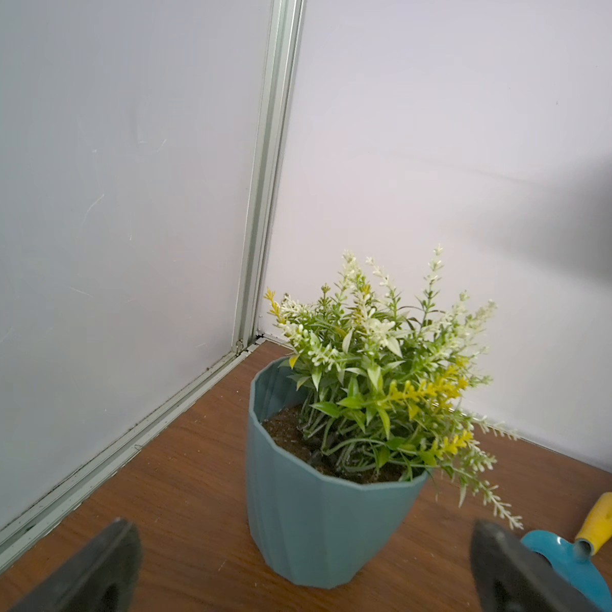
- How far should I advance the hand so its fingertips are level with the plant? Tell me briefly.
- Estimated 10.0 cm.
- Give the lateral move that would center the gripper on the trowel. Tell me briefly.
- My estimate is 23.3 cm right.
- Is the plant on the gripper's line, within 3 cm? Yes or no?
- No.
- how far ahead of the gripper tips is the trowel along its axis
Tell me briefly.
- 11.5 cm from the fingertips.
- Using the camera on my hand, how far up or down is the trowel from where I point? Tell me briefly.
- The trowel is 21.1 cm down.
